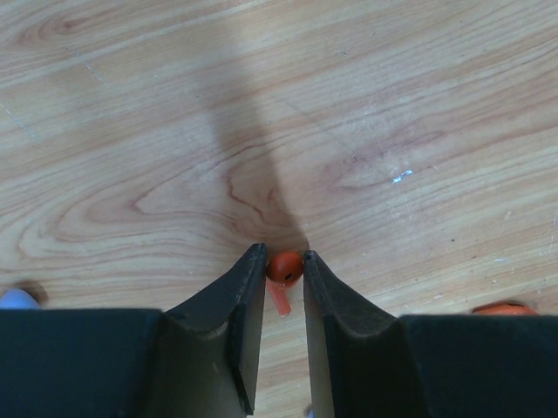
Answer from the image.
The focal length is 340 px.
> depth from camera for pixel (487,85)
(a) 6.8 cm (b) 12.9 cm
(b)
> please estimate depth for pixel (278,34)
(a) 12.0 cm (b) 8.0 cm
(a)
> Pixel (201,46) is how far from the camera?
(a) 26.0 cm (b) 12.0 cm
(b)
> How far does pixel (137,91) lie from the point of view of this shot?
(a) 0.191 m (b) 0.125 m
(b)
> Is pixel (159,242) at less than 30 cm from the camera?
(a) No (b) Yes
(b)
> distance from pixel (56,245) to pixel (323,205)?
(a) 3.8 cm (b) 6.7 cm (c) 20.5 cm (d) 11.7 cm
(d)
